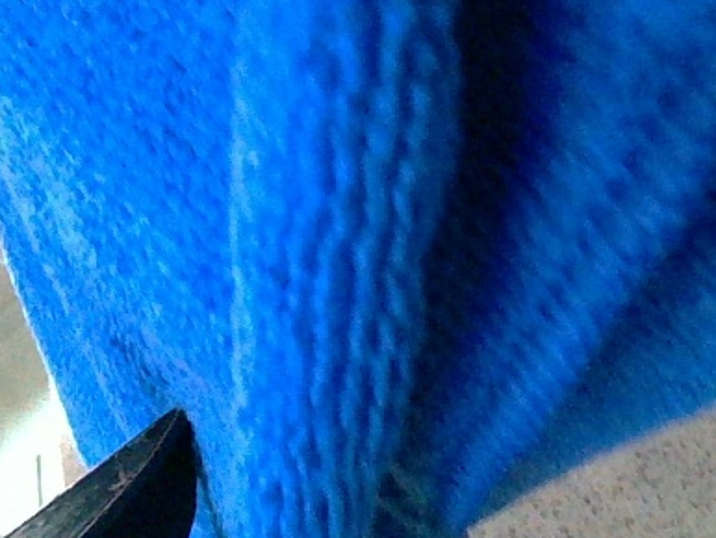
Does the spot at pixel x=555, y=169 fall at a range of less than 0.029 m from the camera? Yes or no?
No

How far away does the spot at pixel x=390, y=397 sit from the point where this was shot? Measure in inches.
2.9

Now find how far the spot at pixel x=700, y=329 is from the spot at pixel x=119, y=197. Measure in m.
0.066

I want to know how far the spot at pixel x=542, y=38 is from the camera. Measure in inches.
2.2

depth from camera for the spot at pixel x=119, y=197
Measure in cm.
9.0

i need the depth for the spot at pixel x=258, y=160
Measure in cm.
6.6

